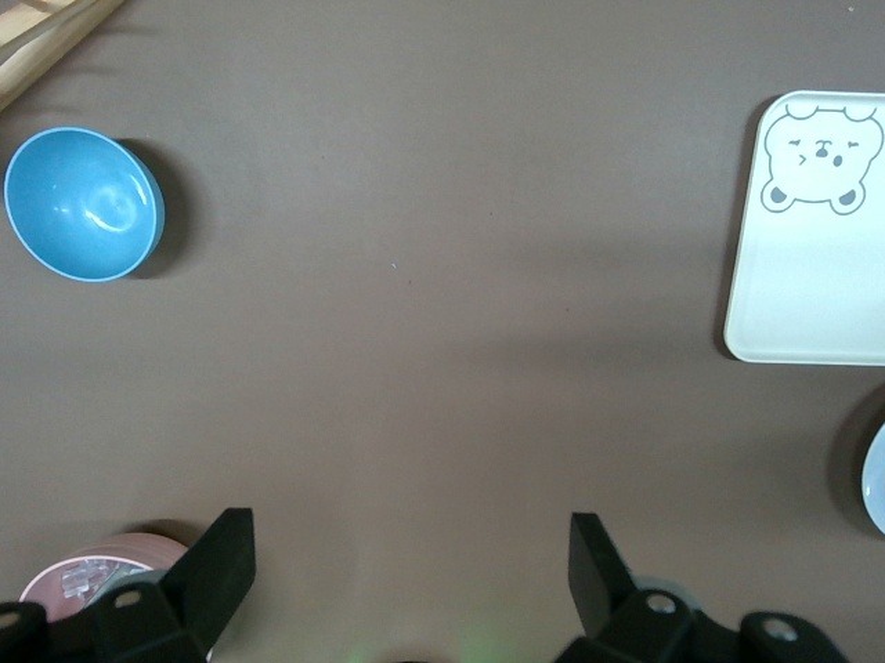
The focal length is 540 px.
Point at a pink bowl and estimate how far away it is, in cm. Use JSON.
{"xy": [104, 575], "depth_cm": 57.5}
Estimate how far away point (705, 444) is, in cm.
59.8
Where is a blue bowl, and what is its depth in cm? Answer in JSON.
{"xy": [82, 203], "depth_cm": 51.1}
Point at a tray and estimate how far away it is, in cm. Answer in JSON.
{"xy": [815, 276], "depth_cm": 54.8}
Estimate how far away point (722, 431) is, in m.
0.59
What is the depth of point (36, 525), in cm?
61.4
